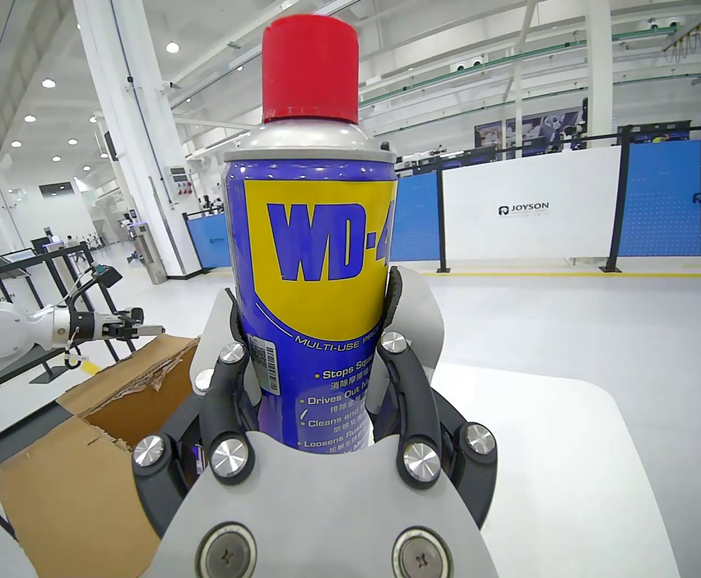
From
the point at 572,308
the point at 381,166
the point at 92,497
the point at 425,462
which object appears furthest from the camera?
the point at 572,308

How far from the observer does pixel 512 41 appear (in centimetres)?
346.5

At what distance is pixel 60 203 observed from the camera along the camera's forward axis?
4664 millimetres

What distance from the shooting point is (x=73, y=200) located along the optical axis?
482.2 centimetres

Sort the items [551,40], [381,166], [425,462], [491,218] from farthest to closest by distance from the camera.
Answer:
[551,40]
[491,218]
[381,166]
[425,462]

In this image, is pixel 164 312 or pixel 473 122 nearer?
pixel 164 312

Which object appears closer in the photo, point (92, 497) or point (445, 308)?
point (92, 497)

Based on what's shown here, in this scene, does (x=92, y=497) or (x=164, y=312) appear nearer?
(x=92, y=497)

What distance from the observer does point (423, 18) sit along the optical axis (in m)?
3.59

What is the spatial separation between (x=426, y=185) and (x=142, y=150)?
3496 mm

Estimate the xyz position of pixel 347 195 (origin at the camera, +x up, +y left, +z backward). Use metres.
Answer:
(0.025, -0.005, -0.072)

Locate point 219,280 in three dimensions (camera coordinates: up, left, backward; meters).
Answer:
(0.062, 1.720, -4.188)

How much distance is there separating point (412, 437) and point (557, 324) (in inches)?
85.74

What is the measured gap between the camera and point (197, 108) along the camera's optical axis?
532.4cm

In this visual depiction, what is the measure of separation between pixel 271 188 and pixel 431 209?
297.0cm

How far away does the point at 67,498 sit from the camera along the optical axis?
253mm

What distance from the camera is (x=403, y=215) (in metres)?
2.90

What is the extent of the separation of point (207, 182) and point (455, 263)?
16.780 ft

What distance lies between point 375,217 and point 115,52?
4392mm

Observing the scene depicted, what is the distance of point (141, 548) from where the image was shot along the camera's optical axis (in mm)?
205

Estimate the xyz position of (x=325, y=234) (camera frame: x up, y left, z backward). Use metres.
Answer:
(0.014, 0.001, -0.075)

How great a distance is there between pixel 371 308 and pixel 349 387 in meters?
0.03

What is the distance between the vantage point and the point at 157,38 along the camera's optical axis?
3.51 meters
